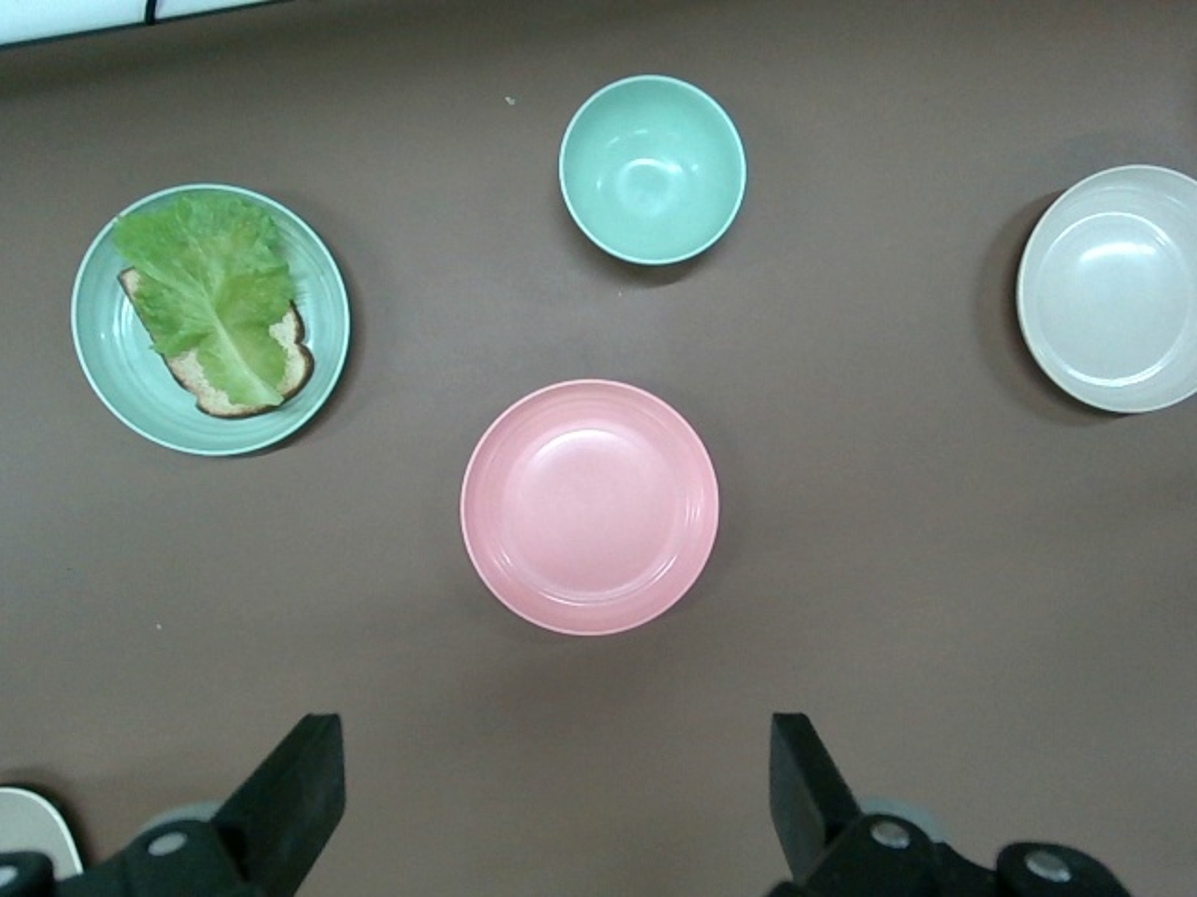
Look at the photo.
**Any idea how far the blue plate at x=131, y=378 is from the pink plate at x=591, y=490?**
Roughly 35.6 centimetres

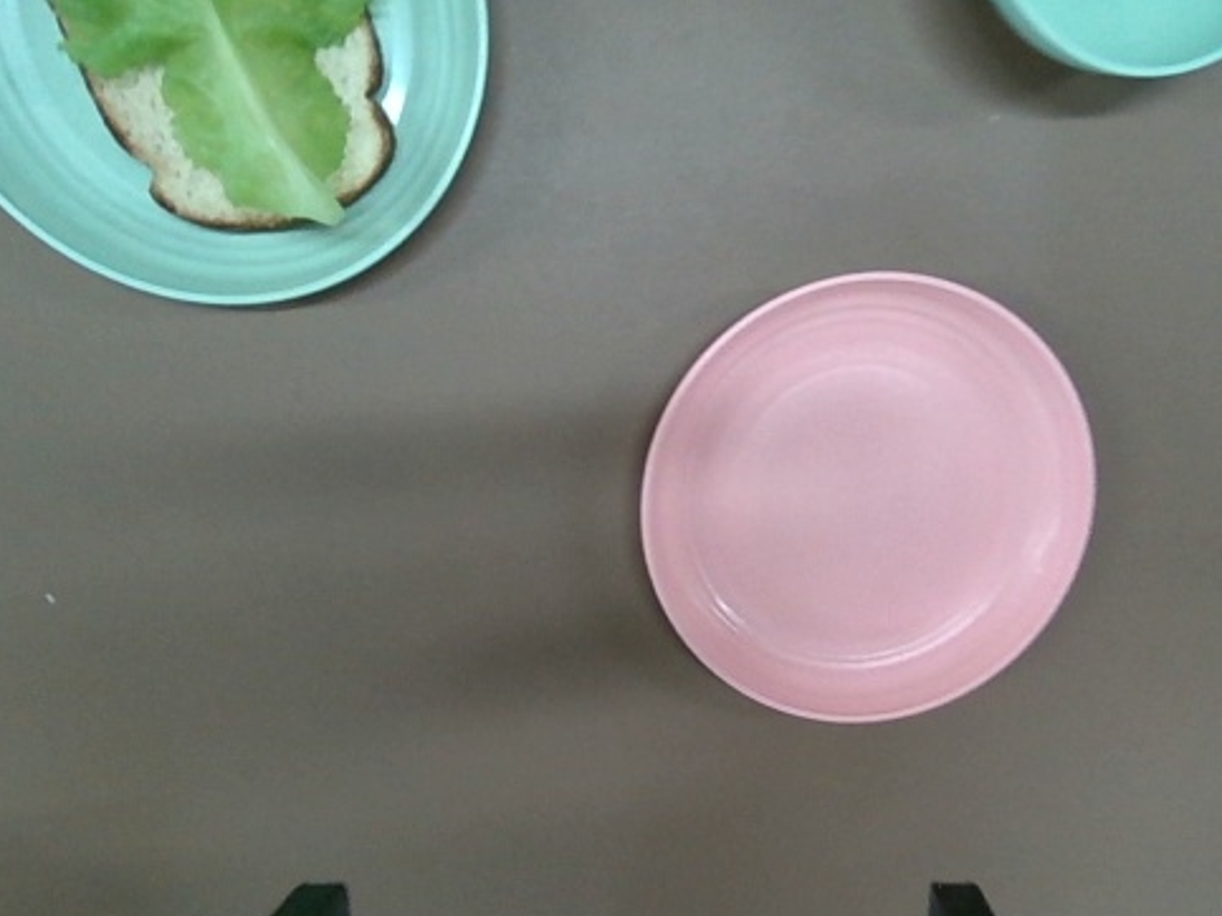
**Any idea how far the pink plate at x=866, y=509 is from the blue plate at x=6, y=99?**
Roughly 36.4 centimetres

